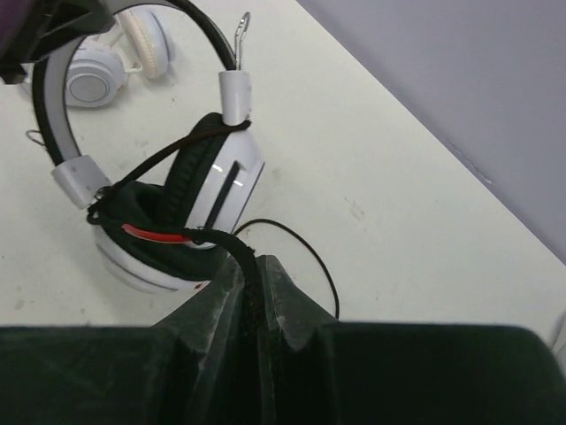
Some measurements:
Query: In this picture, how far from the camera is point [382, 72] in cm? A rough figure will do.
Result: 64cm or so.
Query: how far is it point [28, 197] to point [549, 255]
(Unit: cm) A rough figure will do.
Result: Looks like 72cm.
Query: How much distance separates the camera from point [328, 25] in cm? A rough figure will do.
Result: I'd estimate 66cm.
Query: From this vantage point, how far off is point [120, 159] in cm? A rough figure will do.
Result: Around 47cm.
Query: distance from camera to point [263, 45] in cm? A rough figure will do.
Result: 60cm.
